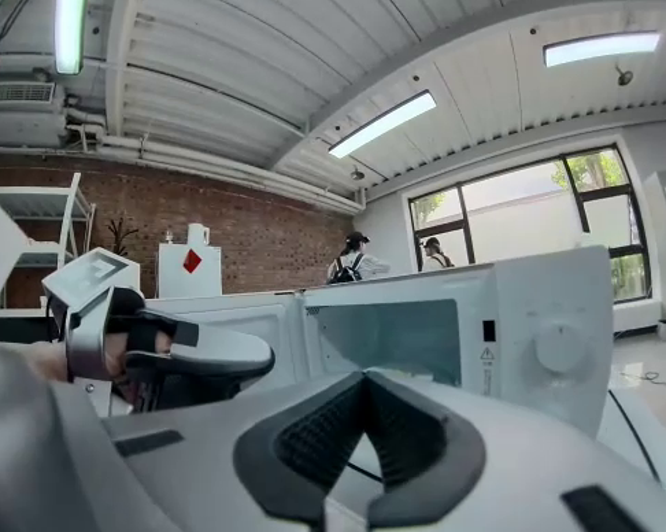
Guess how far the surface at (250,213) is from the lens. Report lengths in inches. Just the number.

97.4

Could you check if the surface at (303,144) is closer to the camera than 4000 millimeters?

yes

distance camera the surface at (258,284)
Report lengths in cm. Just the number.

243.1

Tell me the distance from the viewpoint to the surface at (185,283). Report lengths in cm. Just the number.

142.2

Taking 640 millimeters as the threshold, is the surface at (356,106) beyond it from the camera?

yes

